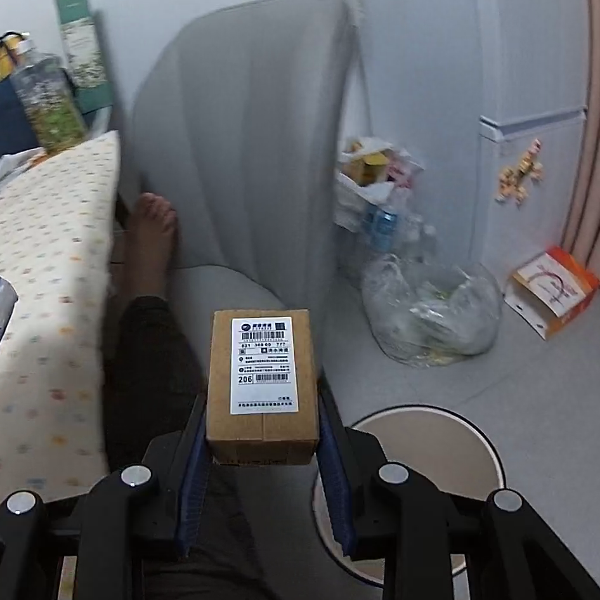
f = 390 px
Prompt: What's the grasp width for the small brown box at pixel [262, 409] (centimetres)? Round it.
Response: 3 cm

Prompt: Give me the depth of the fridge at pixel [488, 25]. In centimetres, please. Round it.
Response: 52 cm

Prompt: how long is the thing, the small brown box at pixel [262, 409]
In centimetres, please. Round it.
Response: 5 cm

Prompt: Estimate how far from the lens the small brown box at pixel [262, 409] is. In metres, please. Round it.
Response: 0.11 m

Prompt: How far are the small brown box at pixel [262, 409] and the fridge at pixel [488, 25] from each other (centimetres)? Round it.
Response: 83 cm

